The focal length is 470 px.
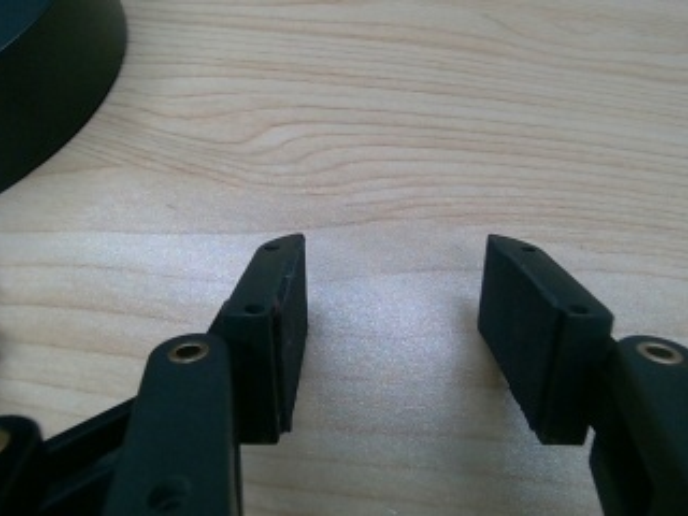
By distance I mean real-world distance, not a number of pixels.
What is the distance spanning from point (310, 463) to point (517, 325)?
50mm

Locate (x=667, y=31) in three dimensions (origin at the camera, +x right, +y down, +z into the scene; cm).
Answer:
(11.5, -8.1, 16.2)

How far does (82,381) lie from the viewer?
0.104 meters

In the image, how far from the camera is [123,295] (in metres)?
0.115

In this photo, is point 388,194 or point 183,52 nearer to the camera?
point 388,194

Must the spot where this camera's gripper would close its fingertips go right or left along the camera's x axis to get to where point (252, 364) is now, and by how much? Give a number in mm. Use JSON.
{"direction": "left", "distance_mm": 25}

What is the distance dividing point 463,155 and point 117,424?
0.360 ft

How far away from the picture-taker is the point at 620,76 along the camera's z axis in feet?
0.496

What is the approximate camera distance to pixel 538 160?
134 mm

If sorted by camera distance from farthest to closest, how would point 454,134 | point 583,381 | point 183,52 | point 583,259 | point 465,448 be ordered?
point 183,52 → point 454,134 → point 583,259 → point 465,448 → point 583,381

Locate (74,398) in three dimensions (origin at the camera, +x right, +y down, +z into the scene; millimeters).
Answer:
(-59, 31, 103)

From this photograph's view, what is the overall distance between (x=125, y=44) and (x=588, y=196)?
15.7 cm

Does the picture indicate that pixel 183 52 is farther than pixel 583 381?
Yes

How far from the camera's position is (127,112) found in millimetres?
146

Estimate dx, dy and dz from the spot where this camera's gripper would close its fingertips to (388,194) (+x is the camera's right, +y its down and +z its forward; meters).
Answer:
(0.000, -0.024, 0.016)

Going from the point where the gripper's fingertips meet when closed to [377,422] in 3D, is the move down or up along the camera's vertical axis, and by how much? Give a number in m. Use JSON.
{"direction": "down", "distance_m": 0.028}

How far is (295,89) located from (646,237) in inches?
4.36

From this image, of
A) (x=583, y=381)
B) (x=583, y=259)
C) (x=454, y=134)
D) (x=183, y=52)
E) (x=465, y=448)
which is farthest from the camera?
(x=183, y=52)

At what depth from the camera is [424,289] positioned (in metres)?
0.114

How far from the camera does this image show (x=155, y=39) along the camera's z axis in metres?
0.164

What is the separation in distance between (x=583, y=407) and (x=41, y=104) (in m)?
0.146

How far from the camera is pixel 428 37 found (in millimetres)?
162

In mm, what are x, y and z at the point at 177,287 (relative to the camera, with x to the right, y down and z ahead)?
(-41, 7, 115)

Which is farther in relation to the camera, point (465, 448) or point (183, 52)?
point (183, 52)

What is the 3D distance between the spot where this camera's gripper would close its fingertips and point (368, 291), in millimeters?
6

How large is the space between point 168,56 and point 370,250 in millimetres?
101

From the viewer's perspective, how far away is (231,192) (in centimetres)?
12.9
